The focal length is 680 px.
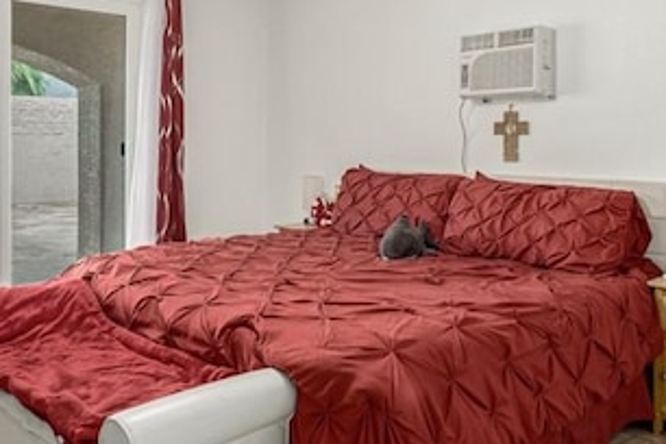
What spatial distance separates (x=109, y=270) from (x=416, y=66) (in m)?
2.38

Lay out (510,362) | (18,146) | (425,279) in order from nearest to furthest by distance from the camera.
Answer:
1. (510,362)
2. (425,279)
3. (18,146)

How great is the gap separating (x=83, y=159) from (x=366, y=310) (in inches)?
117

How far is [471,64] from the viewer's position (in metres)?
3.83

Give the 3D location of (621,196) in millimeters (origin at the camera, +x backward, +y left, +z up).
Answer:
(-3144, -1276, 124)

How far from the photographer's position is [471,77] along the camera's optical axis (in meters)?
3.83

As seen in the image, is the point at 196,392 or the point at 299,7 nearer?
the point at 196,392

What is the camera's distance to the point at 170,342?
2.27 metres

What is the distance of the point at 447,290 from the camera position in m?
2.62

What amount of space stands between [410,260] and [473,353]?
121 centimetres

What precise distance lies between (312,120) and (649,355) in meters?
2.87

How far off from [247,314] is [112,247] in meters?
2.89

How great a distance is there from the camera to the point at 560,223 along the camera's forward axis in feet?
10.3

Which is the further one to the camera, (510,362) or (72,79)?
(72,79)

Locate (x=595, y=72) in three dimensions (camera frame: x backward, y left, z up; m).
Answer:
(-3.47, -1.31, 0.76)

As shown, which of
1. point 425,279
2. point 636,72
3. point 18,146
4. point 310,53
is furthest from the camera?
point 310,53

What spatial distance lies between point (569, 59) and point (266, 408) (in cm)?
262

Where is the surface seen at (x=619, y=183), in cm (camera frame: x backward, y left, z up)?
(-337, -136, 19)

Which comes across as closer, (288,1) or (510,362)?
(510,362)

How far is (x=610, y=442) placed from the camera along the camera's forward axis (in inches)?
115

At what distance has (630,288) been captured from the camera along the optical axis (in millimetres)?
2836

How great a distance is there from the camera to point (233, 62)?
5.13m

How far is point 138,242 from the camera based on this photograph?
4549 mm
